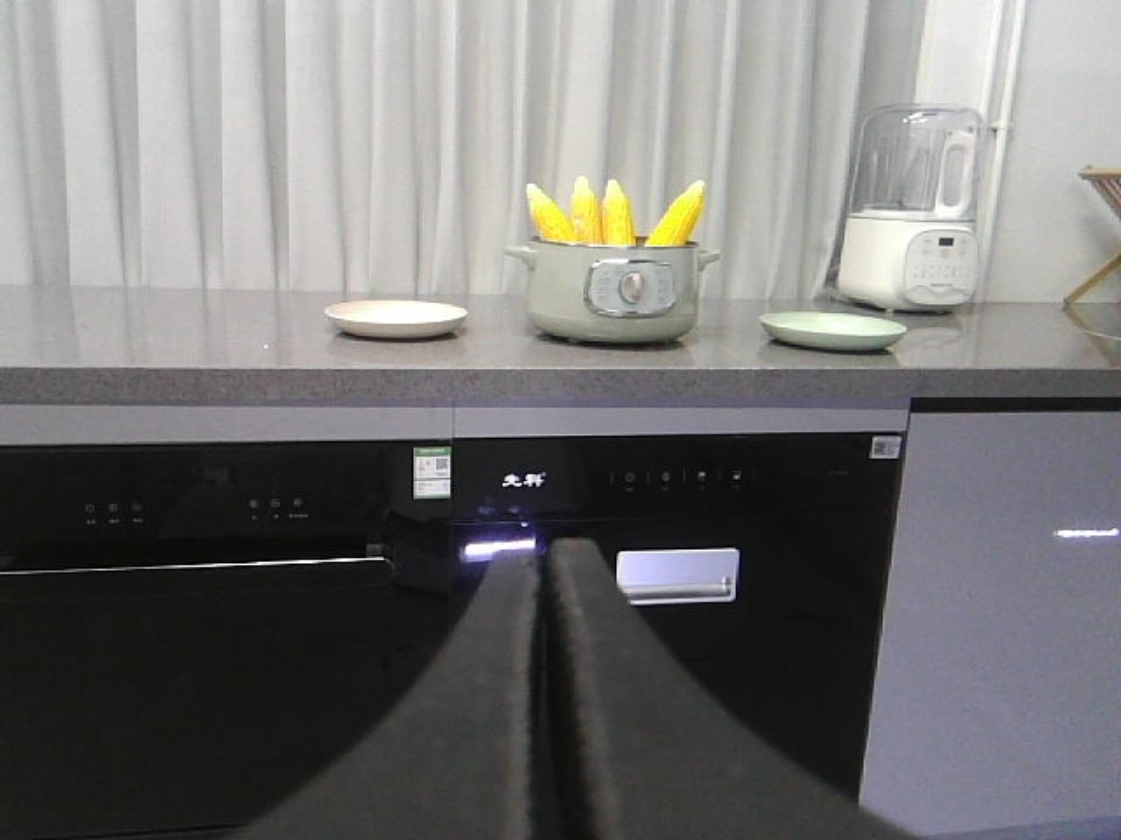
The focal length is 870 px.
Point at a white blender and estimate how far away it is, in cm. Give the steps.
Position in the image: (908, 252)
Endpoints: (906, 309), (914, 103)
Apparent size = sqrt((914 - 906)^2 + (309 - 103)^2) = 206 px
Real size ≈ 38.1 cm
Depth = focal length * real size / apparent size = 870 * 38.1 / 206 = 160.9 cm
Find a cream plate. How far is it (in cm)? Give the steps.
Position in the image: (372, 319)
Endpoints: (330, 318), (463, 318)
Apparent size = 463 - 330 = 133 px
Real size ≈ 17.5 cm
Depth = focal length * real size / apparent size = 870 * 17.5 / 133 = 114.5 cm
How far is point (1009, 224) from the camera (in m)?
1.769
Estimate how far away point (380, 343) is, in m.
1.119
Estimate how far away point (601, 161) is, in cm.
160.3
